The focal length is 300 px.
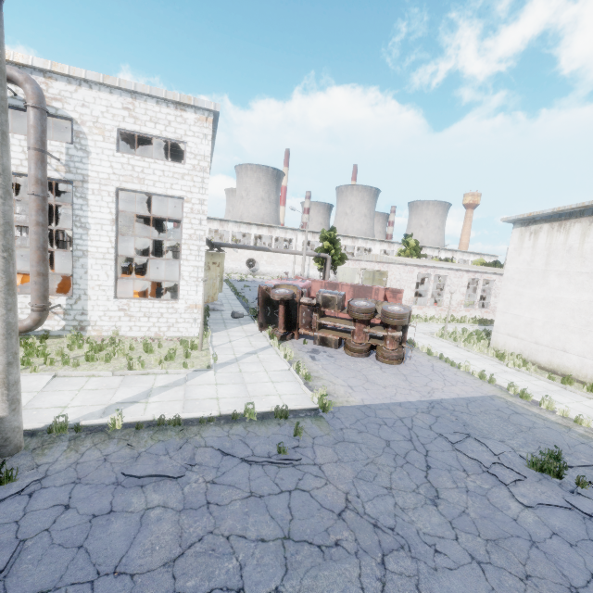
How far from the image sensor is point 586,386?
1327 cm

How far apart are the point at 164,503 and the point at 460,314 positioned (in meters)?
31.5

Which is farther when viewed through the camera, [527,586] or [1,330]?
[1,330]

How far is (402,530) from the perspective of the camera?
5344mm

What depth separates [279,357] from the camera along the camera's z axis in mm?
13680

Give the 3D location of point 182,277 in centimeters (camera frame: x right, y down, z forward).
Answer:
(-569, -95, 1487)

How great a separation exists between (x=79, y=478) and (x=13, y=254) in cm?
454

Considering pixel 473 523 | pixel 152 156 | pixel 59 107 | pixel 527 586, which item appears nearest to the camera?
pixel 527 586

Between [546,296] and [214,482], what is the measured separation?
18.3 metres

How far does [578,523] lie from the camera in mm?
5910

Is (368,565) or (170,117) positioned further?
(170,117)

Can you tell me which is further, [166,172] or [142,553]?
[166,172]

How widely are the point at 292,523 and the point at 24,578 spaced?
383 centimetres

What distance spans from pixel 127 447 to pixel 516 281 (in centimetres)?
2019

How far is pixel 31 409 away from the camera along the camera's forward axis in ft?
25.7

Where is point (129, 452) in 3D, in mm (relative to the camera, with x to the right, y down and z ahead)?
(-3719, 3472, 6594)

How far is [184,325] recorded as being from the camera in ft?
50.1

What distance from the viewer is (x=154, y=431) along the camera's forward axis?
7.42 meters

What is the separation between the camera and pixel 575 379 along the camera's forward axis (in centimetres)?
1438

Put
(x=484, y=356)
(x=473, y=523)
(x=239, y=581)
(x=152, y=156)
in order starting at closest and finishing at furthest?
(x=239, y=581) → (x=473, y=523) → (x=484, y=356) → (x=152, y=156)

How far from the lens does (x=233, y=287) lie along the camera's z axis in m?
34.2

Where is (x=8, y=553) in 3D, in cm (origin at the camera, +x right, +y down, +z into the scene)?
(-410, 367, 423)

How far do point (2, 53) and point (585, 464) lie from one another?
51.1 ft
